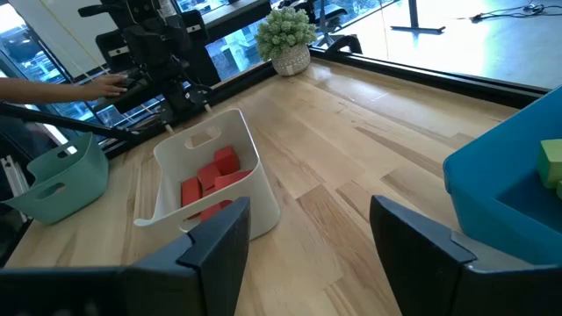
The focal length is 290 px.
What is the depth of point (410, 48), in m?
2.86
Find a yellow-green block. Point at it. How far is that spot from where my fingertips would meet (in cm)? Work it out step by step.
Where the fingertips would meet: at (313, 207), depth ≈ 10.9 cm
Yellow-green block: at (549, 165), depth ≈ 22.5 cm
Forward = object depth - fingertip depth = 22.5 - 10.9 = 11.6 cm
Right of the fingertips ≈ 19.9 cm
Down from the fingertips ≈ -1.4 cm
Straight-line distance = √(forward² + right² + down²) = √(11.6² + 19.9² + (-1.4)²) = 23.1 cm
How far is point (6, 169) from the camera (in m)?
0.60
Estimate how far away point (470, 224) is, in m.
0.22
